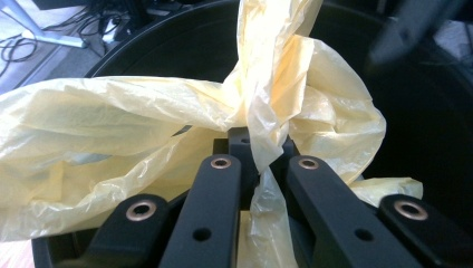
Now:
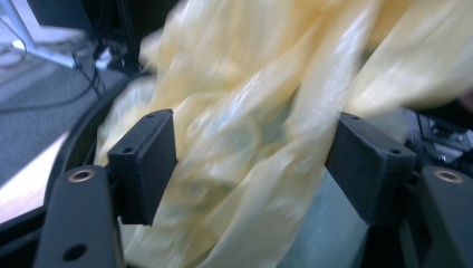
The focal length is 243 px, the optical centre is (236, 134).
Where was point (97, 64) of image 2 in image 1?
[104, 38]
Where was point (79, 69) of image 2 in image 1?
[89, 48]
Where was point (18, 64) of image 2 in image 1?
[32, 53]
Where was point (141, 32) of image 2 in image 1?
out of view
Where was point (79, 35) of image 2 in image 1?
[80, 11]
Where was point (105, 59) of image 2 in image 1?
[110, 32]
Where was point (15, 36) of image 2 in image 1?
[21, 26]
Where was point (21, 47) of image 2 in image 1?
[31, 36]
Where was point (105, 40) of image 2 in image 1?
[106, 11]
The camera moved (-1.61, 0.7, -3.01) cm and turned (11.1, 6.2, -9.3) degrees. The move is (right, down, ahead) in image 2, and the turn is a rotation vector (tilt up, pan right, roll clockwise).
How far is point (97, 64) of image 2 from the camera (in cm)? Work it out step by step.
Match in image 1: (104, 38)
Lens distortion: small
Without the rotation = (104, 38) rotated by (-11.1, -6.2, 9.3) degrees = (92, 63)
Disparity in x = 92 − 97 = -5 px, too small to triangulate
Depth by eye ≈ 162.7 cm
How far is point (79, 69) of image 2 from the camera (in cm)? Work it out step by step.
Match in image 1: (89, 48)
Lens distortion: small
Without the rotation = (89, 48) rotated by (-11.1, -6.2, 9.3) degrees = (73, 69)
Disparity in x = 73 − 79 = -6 px, too small to triangulate
Depth by eye ≈ 160.9 cm
